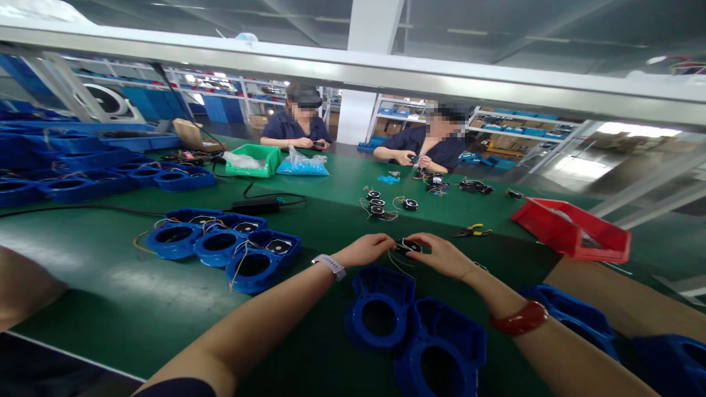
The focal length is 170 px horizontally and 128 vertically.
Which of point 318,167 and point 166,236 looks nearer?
point 166,236

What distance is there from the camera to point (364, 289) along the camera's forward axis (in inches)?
11.60

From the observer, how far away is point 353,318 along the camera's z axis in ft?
0.84

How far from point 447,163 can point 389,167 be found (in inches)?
13.67

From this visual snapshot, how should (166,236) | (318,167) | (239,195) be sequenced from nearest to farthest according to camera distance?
(166,236), (239,195), (318,167)

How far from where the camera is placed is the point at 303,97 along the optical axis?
93.8 cm

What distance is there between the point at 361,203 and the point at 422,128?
76.6 centimetres

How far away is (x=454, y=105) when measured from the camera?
778 millimetres

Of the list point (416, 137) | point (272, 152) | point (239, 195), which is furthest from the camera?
point (416, 137)

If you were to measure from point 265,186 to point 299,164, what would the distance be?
197mm

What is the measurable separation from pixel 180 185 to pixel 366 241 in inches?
24.70

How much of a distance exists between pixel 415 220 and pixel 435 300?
0.32 meters

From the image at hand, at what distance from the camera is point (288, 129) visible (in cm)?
109.6

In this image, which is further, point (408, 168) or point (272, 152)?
point (408, 168)

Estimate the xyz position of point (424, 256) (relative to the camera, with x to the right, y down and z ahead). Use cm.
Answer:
(13.9, 14.0, 32.4)

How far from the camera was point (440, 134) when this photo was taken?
1.01 metres

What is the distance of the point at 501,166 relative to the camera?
4.42m

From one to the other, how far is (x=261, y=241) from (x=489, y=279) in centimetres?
41.4

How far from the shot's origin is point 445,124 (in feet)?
3.42

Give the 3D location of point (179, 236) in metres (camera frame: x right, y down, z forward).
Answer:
(-0.404, 0.112, 0.407)

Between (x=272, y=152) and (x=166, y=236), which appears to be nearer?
(x=166, y=236)

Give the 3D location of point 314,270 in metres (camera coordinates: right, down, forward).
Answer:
(-0.053, 0.137, 0.255)

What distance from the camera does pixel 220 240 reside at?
1.246ft
